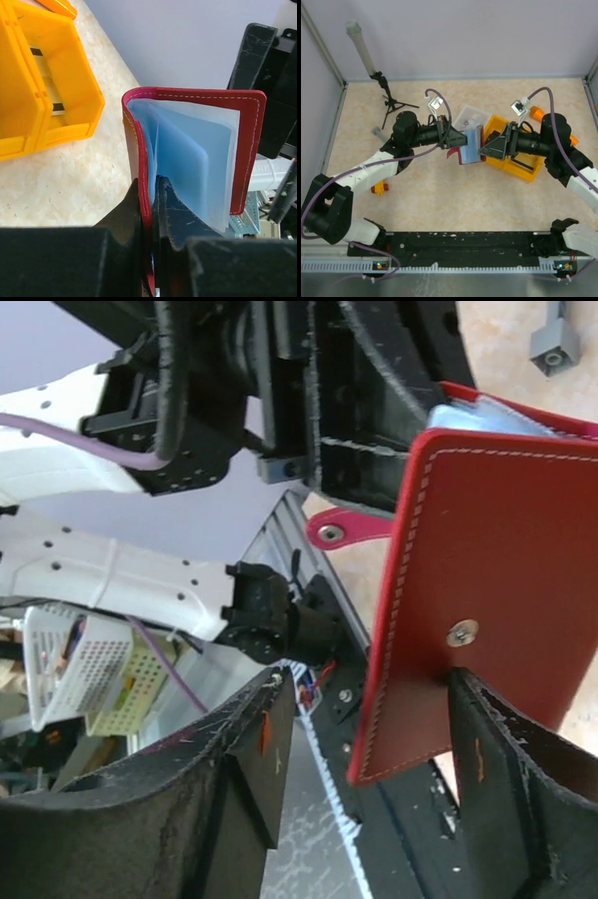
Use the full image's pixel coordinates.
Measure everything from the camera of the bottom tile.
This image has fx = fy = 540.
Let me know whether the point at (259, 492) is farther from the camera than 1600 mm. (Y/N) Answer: N
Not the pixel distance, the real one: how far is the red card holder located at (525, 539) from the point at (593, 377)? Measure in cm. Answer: The distance is about 40.6 cm.
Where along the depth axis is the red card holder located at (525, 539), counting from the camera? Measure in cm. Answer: Close to 12.1 cm.
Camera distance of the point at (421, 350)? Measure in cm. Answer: The depth is 17.7 cm.
